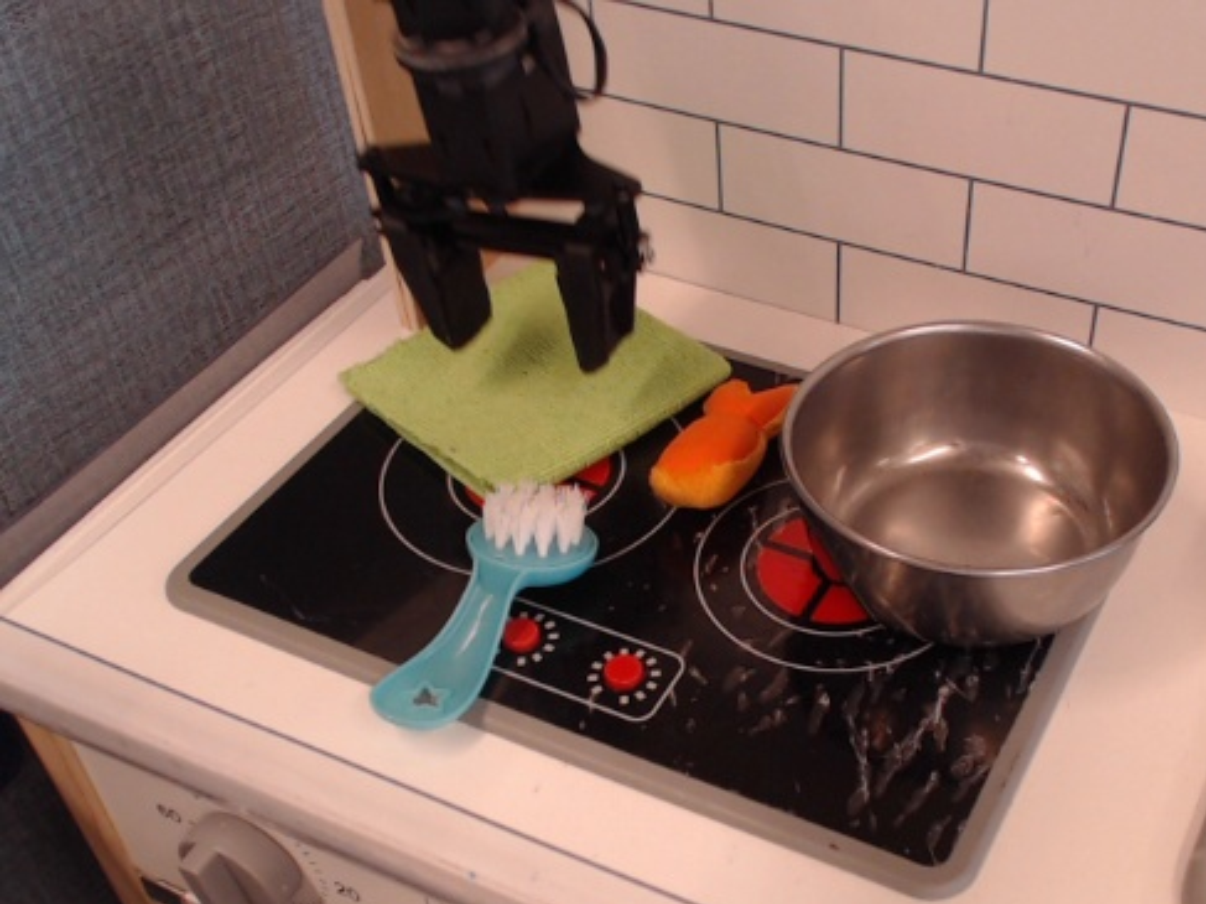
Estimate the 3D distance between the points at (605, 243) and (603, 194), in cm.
1.7
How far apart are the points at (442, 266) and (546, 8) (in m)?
0.096
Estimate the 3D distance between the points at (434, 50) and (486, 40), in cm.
1.5
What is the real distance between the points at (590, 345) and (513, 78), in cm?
8.7
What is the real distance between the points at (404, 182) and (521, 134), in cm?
5.7
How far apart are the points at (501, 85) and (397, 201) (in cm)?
6.8
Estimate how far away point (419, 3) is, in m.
0.432
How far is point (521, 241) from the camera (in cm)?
49.0
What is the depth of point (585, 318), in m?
0.489
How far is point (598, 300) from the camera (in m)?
0.481
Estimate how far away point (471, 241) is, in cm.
49.9
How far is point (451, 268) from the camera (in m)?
0.518
